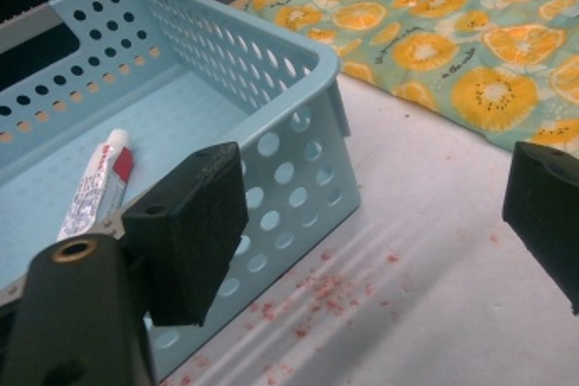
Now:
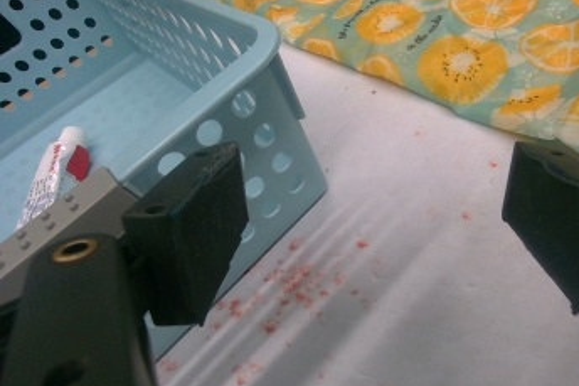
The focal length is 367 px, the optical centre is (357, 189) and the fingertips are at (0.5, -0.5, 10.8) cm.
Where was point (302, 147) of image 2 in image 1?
[343, 163]
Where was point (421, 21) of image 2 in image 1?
[455, 52]
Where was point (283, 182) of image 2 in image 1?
[323, 195]
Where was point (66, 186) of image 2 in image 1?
[111, 185]
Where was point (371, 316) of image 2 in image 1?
[399, 326]
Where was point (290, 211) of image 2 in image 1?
[326, 222]
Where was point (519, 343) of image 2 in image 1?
[544, 362]
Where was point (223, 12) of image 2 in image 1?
[280, 34]
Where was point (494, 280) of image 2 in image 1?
[520, 301]
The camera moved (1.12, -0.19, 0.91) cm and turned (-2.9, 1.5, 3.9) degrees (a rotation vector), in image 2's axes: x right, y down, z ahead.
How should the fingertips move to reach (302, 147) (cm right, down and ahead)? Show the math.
Same point in image 1: (343, 163)
Lens distortion: small
Without the rotation = (343, 163) rotated by (2.9, -1.5, -3.9) degrees = (331, 146)
Shift in x = 331 − 302 = 29 px
Pixels from centre = 331 − 357 = -26 px
Depth = (focal length × move right − pixels from centre × move ahead) / shift = (367 × 1.12 − (-26) × 0.91) / 29 = (411.04 − (-23.66)) / 29 = 434.7 / 29 = 15.0 cm
Right of the camera = (x − centre x) × depth / focal length = (302 − 357) × 15.0 / 367 = -2.2 cm
Down from the camera = (y − centre y) × depth / focal length = (147 − 189) × 15.0 / 367 = -1.7 cm
From the fingertips = (right, down, depth) − fingertips = (-2.2, -1.7, 15.0) − (0.5, -0.5, 10.8) = (-2.7, -1.2, 4.2) cm
Between the fingers? no
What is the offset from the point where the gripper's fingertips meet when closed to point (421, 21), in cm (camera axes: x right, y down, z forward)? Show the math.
Same point in image 1: (455, 52)
Lens distortion: small
Without the rotation = (455, 52) rotated by (2.9, -1.5, -3.9) degrees = (436, 25)
Shift in x = 436 − 421 = 15 px
Pixels from centre = 436 − 357 = 79 px
Depth = (focal length × move right − pixels from centre × move ahead) / shift = (367 × 1.12 − 79 × 0.91) / 15 = (411.04 − 71.89) / 15 = 339.15 / 15 = 22.6 cm
Right of the camera = (x − centre x) × depth / focal length = (421 − 357) × 22.6 / 367 = 3.9 cm
Down from the camera = (y − centre y) × depth / focal length = (21 − 189) × 22.6 / 367 = -10.3 cm
From the fingertips = (right, down, depth) − fingertips = (3.9, -10.3, 22.6) − (0.5, -0.5, 10.8) = (3.4, -9.8, 11.8) cm
Between the fingers? no
